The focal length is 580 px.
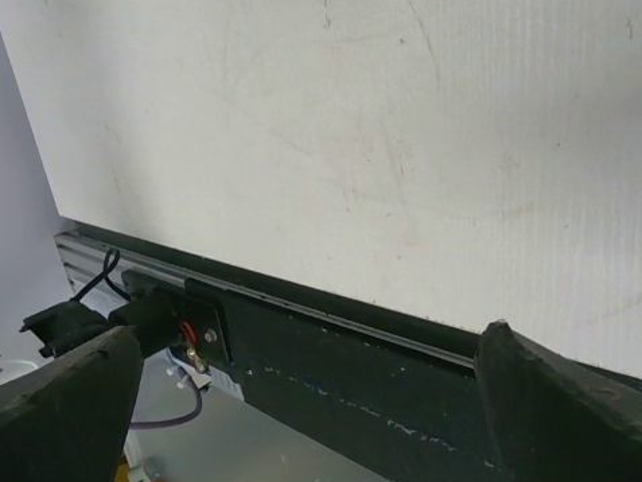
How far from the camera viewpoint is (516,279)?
12.82 inches

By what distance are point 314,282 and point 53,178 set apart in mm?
488

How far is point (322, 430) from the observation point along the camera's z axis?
1.699 ft

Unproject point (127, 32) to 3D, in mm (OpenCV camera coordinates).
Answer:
(-173, -184, 520)

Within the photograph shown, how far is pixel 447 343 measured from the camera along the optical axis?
389 mm

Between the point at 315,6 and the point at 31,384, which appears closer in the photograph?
the point at 31,384

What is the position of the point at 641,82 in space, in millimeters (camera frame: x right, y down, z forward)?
(137, -67, 251)

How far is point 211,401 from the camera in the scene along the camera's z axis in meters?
0.67

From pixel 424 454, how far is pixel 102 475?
0.35 m

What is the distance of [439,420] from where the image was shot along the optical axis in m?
0.41

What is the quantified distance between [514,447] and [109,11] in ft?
1.74

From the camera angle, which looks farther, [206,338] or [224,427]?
[224,427]

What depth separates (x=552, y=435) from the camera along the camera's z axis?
10.2 cm

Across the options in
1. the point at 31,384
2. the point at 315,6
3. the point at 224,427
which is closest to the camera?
the point at 31,384

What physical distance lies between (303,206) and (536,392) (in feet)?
1.09

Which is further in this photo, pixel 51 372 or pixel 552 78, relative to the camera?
pixel 552 78

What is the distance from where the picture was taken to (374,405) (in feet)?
1.49

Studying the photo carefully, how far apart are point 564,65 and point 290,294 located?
295 millimetres

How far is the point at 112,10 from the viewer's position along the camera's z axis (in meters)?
0.53

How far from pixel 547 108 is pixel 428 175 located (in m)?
0.08

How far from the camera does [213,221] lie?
527 mm

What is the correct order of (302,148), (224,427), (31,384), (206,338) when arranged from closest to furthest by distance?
(31,384) < (302,148) < (206,338) < (224,427)

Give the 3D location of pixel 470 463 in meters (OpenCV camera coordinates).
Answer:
(0.104, 0.156, 0.400)
